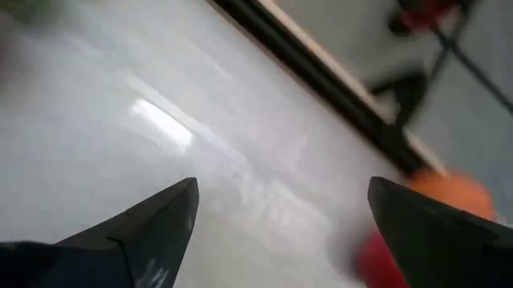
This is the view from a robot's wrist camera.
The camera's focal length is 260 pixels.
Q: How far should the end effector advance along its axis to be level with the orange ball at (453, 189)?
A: 4.9 inches
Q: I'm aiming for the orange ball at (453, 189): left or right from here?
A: Right
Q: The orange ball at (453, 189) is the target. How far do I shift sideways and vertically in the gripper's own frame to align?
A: Right 7.0 inches / down 2.8 inches
